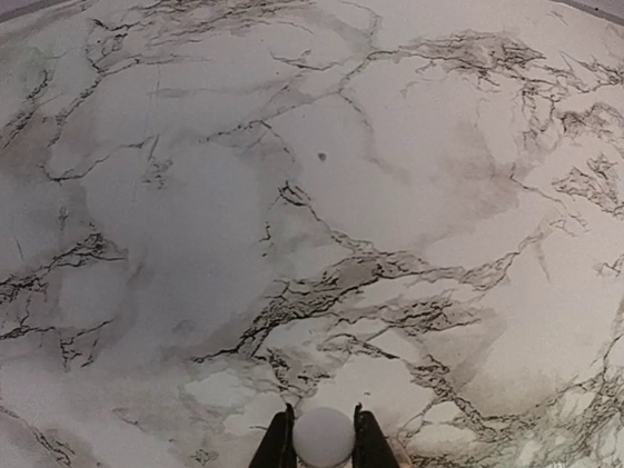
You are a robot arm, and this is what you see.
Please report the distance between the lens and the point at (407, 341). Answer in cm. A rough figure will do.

15cm.

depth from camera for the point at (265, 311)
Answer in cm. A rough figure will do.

15cm.

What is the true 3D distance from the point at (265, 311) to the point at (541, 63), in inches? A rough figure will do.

9in.

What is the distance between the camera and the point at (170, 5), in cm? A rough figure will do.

18cm.

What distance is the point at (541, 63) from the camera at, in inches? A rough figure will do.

8in.

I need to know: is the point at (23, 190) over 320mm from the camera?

No.

